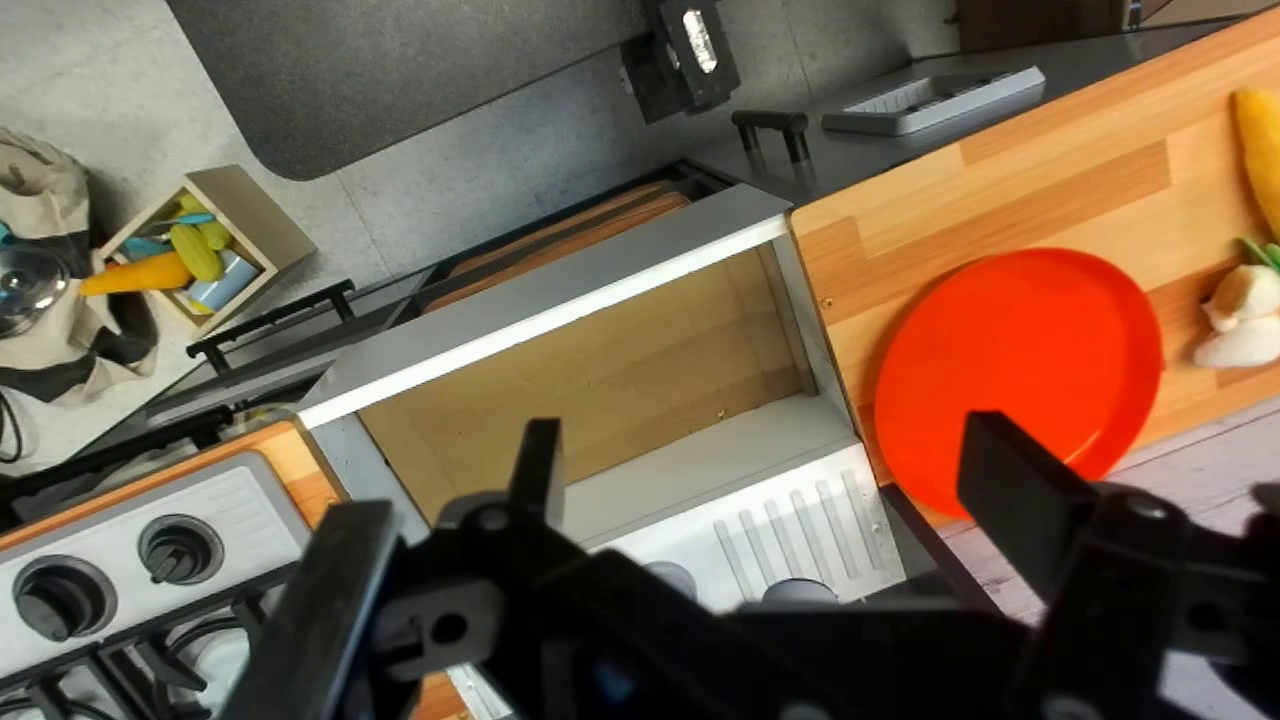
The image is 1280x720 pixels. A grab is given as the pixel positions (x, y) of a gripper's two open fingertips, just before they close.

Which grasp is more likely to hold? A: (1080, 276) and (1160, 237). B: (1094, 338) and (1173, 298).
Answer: B

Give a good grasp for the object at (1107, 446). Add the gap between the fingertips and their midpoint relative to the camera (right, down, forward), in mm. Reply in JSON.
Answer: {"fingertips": [[1107, 335], [1162, 311]], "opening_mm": 36, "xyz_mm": [310, -23, 459]}

